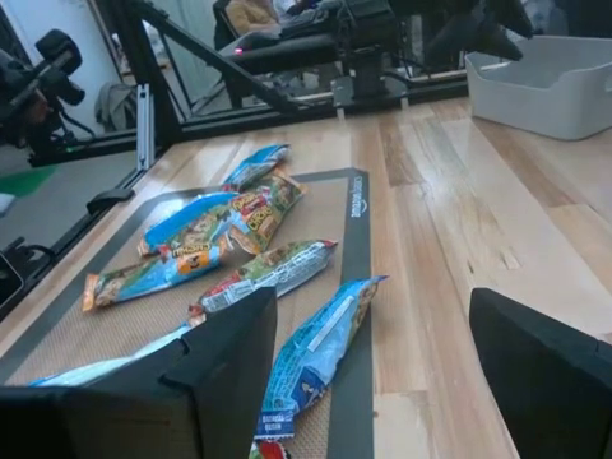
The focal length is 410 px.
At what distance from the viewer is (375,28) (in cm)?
62.8

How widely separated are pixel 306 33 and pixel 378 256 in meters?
1.023

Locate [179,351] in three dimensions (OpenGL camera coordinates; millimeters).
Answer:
(-21, -20, -71)

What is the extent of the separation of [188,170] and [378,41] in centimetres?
35.4

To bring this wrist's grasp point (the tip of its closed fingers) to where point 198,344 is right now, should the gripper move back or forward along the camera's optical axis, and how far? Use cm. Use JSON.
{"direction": "back", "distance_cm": 3.5}

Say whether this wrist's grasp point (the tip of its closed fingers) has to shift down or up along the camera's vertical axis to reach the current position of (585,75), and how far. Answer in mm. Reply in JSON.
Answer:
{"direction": "up", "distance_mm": 182}

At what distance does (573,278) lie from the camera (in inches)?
11.13

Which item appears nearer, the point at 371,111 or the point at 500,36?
the point at 500,36

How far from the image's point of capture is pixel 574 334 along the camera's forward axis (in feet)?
0.243

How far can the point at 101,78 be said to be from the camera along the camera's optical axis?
4.017m

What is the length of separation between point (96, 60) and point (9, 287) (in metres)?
4.239

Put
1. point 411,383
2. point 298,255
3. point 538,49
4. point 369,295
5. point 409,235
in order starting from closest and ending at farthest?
point 411,383
point 369,295
point 298,255
point 409,235
point 538,49

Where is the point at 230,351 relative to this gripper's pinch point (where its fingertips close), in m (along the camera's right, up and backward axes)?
(-0.032, -0.002, 0.035)

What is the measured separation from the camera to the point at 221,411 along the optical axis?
70mm

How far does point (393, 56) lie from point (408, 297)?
51.3 centimetres

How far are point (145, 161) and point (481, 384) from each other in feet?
1.970

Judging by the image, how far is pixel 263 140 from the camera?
68.5 centimetres

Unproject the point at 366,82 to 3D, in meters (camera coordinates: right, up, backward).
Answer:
(0.102, 0.246, -0.687)

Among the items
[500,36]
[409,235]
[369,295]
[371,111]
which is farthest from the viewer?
[371,111]

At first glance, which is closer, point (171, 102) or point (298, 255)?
point (298, 255)

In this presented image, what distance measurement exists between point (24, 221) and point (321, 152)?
442mm

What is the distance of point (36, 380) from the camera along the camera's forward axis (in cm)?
31.1

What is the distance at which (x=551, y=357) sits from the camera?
0.229ft

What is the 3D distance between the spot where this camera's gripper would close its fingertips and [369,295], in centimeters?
17.7

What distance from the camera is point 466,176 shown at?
44.2cm

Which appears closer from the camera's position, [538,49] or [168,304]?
[168,304]

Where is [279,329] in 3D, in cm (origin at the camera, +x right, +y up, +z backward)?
(-1.8, -7.3, -30.3)
